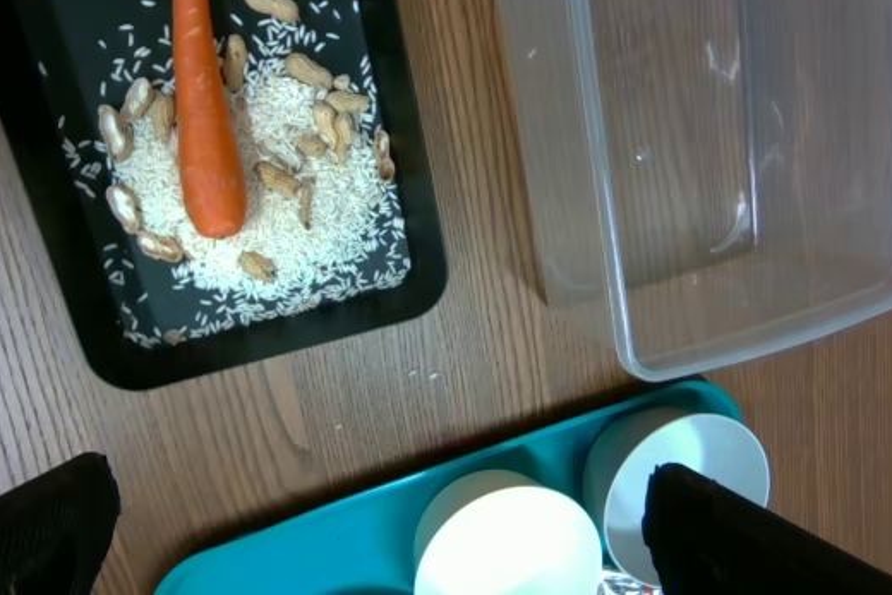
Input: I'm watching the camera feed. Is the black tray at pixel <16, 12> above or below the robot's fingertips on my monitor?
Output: above
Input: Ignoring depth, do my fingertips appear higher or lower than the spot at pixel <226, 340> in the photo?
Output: lower
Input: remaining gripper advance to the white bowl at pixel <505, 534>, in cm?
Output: 16.9
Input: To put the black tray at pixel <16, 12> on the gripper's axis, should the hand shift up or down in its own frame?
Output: up
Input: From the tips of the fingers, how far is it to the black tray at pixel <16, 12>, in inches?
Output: 11.6
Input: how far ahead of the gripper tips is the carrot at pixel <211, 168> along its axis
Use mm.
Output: 196
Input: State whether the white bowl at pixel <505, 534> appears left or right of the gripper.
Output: right
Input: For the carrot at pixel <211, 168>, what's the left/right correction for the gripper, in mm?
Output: left: 82
